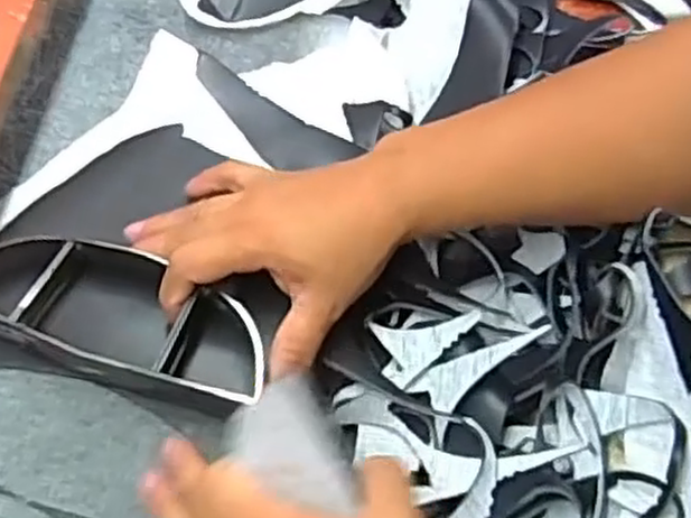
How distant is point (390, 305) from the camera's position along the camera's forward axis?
1.558 feet

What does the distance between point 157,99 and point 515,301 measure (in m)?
0.26

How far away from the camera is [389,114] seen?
52.6 centimetres

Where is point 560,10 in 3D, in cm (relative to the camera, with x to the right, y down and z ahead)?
(16.0, -18.7, 61.3)

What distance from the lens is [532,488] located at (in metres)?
0.41

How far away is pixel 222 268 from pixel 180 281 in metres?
0.02

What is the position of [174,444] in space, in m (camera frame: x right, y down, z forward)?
(-0.083, 0.086, 0.416)

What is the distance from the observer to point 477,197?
42.0 cm

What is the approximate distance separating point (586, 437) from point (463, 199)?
132 mm

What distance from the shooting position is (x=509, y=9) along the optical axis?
1.846 feet

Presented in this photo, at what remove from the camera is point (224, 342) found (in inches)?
17.98

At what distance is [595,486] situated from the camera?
1.380 ft

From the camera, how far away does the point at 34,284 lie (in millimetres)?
446

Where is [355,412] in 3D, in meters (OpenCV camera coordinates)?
(0.004, 0.078, 0.460)

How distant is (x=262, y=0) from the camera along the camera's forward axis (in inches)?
23.28

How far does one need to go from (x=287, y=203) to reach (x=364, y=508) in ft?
0.51
